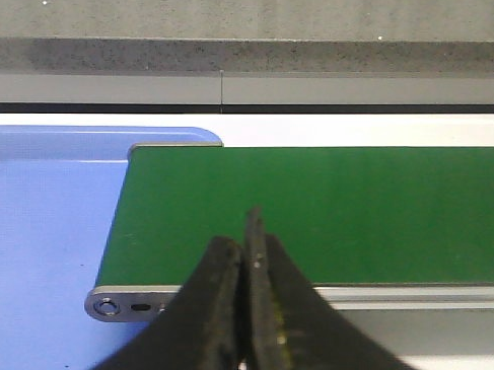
The sideways correction needed to align the end effector with the blue tray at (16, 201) is 8in to the left.
